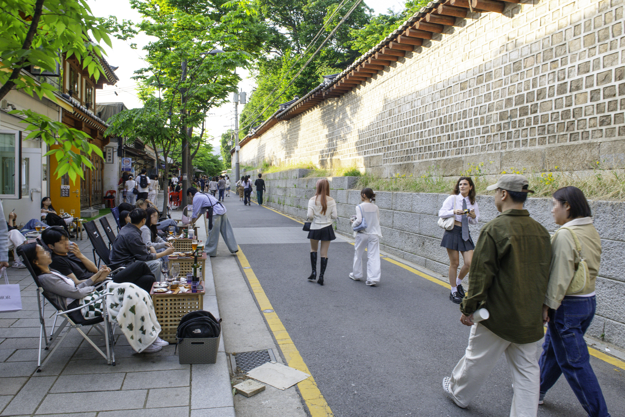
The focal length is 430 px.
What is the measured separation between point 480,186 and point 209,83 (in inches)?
379

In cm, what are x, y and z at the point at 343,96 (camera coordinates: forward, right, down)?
(1670, 121, -436)

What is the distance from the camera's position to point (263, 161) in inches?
1302

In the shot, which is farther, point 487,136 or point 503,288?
point 487,136

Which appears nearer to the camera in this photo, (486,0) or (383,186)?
(486,0)

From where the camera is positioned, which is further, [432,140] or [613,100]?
[432,140]

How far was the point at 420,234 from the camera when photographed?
28.7 feet

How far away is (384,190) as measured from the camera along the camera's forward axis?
10.9 m

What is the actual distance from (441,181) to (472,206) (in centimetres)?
304

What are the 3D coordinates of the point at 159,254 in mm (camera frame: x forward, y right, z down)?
(5824, -2080, 630)

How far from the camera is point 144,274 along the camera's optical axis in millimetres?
4652

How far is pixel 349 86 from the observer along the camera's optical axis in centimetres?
1570

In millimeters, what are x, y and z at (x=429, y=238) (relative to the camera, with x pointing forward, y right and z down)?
(8430, 2304, 600)

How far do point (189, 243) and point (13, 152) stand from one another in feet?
14.4

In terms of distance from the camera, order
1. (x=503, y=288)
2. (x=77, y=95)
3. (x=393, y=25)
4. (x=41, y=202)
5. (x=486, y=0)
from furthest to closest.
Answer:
(x=393, y=25)
(x=77, y=95)
(x=41, y=202)
(x=486, y=0)
(x=503, y=288)

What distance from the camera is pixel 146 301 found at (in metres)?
3.97

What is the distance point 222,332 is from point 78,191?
1093 cm

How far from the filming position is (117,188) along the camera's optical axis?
22.1 meters

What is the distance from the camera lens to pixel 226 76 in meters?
16.2

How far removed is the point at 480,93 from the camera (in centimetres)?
885

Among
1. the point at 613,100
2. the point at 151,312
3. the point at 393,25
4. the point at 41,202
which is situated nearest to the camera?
the point at 151,312

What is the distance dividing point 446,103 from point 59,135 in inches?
342

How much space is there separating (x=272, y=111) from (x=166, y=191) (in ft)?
107
